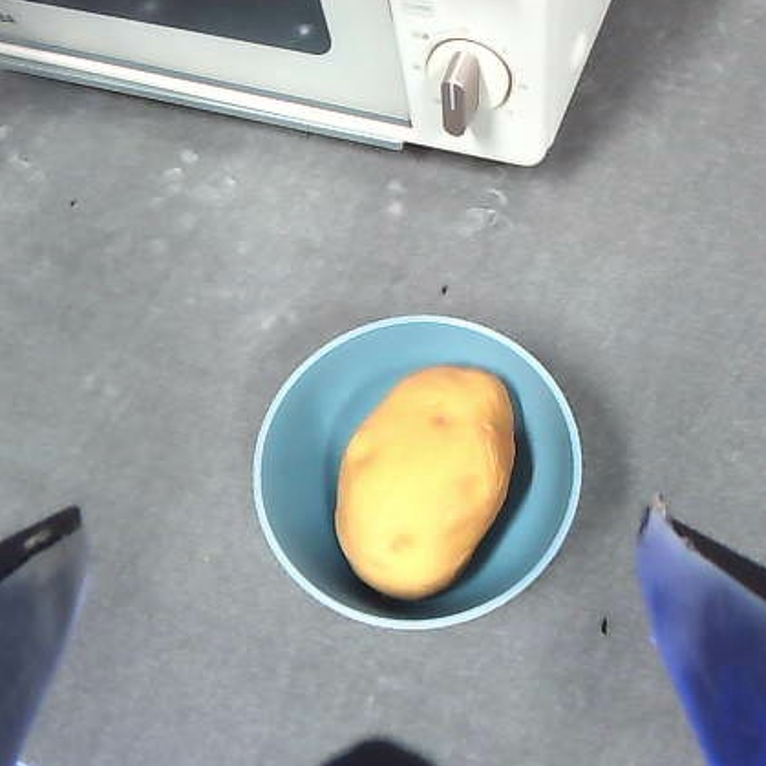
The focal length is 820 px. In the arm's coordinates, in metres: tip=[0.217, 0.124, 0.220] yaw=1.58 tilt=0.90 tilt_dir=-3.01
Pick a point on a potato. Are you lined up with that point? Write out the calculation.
Potato: pixel (428, 459)
Spot straight below the gripper: (435, 710)
Error right in the image ≈ 0.003 m
Error up in the image ≈ 0.077 m
Image right, in the arm's axes = (cos(yaw), sin(yaw)) = (cos(1.58), sin(1.58)) = (-0.009, 1.000)
Image up, in the arm's axes = (-sin(yaw), cos(yaw)) = (-1.000, -0.009)
Move = error right × image right + error up × image up = 0.003 × (-0.009, 1.000) + 0.077 × (-1.000, -0.009) = (-0.077, 0.002) m
Goal = tip + move = (0.217, 0.124) + (-0.077, 0.002) = (0.140, 0.126) m
Length of the move = √((-0.077)² + 0.002²) = 0.077 m
Lined up (within 0.02 m)? 0.077 ≥ 0.02, so no
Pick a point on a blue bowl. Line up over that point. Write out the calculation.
Blue bowl: pixel (335, 390)
Spot straight below the gripper: (435, 710)
Error right in the image ≈ -0.036 m
Error up in the image ≈ 0.119 m
Image right, in the arm's axes = (cos(yaw), sin(yaw)) = (cos(1.58), sin(1.58)) = (-0.009, 1.000)
Image up, in the arm's axes = (-sin(yaw), cos(yaw)) = (-1.000, -0.009)
Move = error right × image right + error up × image up = -0.036 × (-0.009, 1.000) + 0.119 × (-1.000, -0.009) = (-0.119, -0.037) m
Goal = tip + move = (0.217, 0.124) + (-0.119, -0.037) = (0.098, 0.087) m
Length of the move = √((-0.119)² + (-0.037)²) = 0.125 m
Lined up before the move (within 0.02 m)? 0.125 ≥ 0.02, so no
